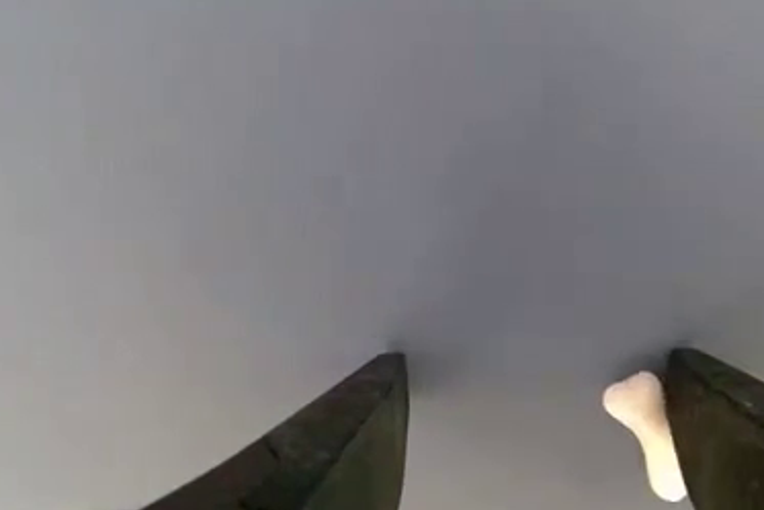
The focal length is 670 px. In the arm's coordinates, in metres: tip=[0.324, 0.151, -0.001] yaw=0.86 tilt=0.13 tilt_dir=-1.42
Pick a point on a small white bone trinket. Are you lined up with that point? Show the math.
Small white bone trinket: pixel (644, 433)
Where the gripper would land: (539, 388)
Error right in the image ~ 0.018 m
Error up in the image ~ -0.008 m
Image right, in the arm's axes = (cos(yaw), sin(yaw)) = (cos(0.86), sin(0.86)) = (0.652, 0.758)
Image up, in the arm's axes = (-sin(yaw), cos(yaw)) = (-0.758, 0.652)
Move = error right * image right + error up * image up = 0.018 * (0.652, 0.758) + (-0.008) * (-0.758, 0.652) = (0.018, 0.008) m
Goal = tip + move = (0.324, 0.151) + (0.018, 0.008) = (0.342, 0.159) m
Distance to move = sqrt(0.018**2 + 0.008**2) = 0.01970 m
Lined up (within 0.02 m)? 0.01970 < 0.02, so yes
